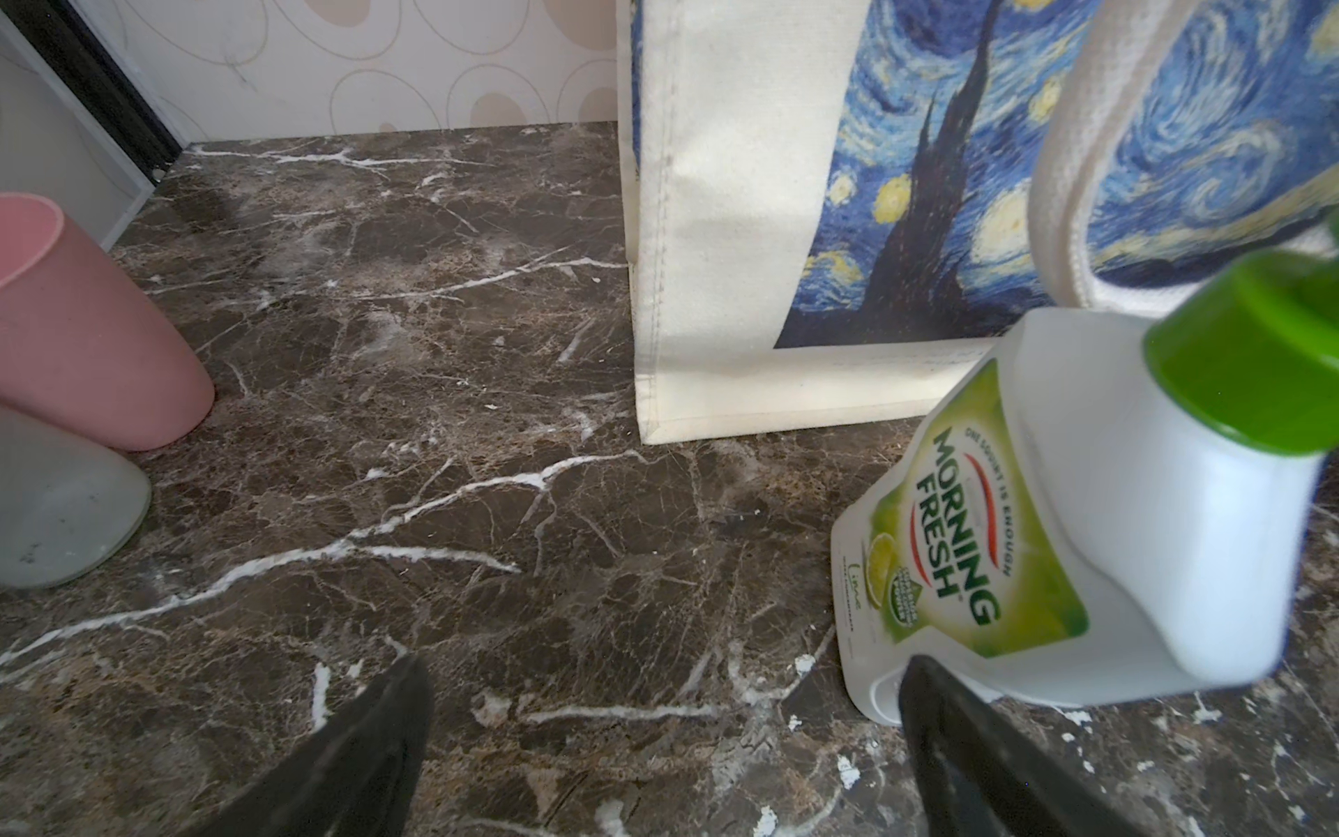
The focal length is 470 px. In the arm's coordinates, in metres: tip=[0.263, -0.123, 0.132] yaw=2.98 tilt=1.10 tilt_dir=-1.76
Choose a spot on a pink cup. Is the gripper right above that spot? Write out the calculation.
Pink cup: at (132, 399)
Where the gripper would land: (651, 733)
Offset right in the picture ≈ -0.264 m
Offset up in the picture ≈ 0.131 m
Picture right, in the arm's axes = (cos(yaw), sin(yaw)) = (cos(2.98), sin(2.98)) = (-0.987, 0.161)
Picture up, in the arm's axes = (-sin(yaw), cos(yaw)) = (-0.161, -0.987)
Move = offset right × picture right + offset up × picture up = -0.264 × (-0.987, 0.161) + 0.131 × (-0.161, -0.987) = (0.239, -0.172) m
Goal = tip + move = (0.263, -0.123) + (0.239, -0.172) = (0.502, -0.295) m
Length of the move = √(0.239² + (-0.172)²) = 0.294 m
Lined up (within 0.02 m)? 0.294 ≥ 0.02, so no
